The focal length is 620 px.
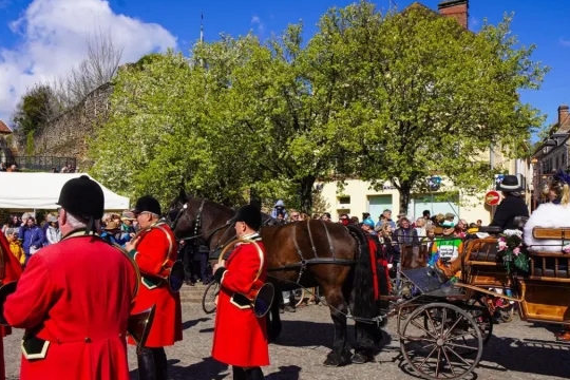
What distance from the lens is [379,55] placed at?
76.0 ft

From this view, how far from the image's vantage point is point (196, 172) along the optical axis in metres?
23.4

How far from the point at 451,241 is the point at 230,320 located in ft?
27.6

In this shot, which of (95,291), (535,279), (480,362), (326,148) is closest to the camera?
(95,291)

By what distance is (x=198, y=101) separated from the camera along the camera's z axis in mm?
23913

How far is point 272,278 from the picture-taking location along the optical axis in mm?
8606

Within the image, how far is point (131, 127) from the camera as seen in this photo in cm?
2618

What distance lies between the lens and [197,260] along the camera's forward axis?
15475 millimetres

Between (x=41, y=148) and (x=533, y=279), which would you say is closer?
(x=533, y=279)

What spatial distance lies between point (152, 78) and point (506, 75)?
15.0 metres

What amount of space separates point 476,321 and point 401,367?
1.15 m

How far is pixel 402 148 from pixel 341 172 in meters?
2.48

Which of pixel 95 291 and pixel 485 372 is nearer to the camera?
pixel 95 291

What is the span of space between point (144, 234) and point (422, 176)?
54.7 ft

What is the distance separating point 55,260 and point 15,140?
56723 mm

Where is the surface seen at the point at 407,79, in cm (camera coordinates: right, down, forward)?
(417, -375, 2218)

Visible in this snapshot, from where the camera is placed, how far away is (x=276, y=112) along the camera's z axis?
23.0 m

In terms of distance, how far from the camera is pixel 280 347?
9304 mm

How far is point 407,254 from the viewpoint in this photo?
13.4 metres

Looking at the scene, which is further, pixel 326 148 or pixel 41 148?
pixel 41 148

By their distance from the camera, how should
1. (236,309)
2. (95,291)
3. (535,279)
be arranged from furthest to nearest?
(535,279) → (236,309) → (95,291)

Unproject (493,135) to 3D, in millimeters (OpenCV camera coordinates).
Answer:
(7064, -1815, 22177)

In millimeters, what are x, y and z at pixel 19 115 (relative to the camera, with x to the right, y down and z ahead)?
(-22949, -6437, 52876)
